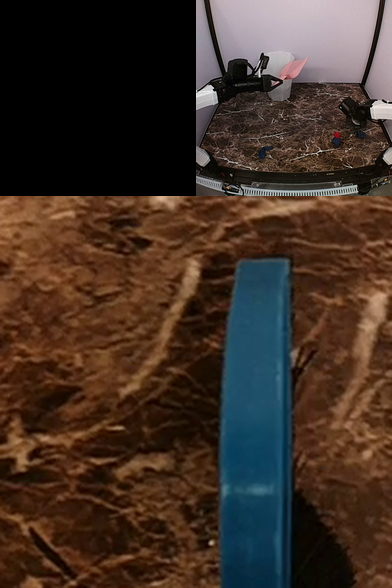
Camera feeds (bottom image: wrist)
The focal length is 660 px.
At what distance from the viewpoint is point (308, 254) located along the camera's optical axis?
0.180 meters

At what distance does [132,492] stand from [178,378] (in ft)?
0.102

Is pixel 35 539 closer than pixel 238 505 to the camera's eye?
No

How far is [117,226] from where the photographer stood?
17.4cm

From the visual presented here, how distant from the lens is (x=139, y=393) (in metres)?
0.167

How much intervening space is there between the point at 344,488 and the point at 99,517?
6.4cm

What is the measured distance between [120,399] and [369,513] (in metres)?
0.072

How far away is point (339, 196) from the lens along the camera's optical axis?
18.5 centimetres

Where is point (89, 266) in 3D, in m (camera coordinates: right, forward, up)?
(-0.028, 0.171, 0.033)

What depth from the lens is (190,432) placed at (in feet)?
0.549

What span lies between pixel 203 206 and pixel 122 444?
2.70 inches

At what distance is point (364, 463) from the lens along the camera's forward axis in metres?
0.173

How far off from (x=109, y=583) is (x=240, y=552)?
87 mm

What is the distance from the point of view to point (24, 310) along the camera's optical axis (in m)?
0.166

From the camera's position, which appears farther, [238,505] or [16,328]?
[16,328]

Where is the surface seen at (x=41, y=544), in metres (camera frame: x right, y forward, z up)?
(-0.038, 0.157, -0.037)

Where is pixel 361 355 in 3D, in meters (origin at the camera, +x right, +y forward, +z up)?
(0.045, 0.178, 0.010)

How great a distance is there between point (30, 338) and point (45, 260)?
2.1 centimetres

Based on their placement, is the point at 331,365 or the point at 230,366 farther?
the point at 331,365

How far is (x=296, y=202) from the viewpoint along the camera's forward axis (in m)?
0.182

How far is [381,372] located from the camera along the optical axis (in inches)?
7.00
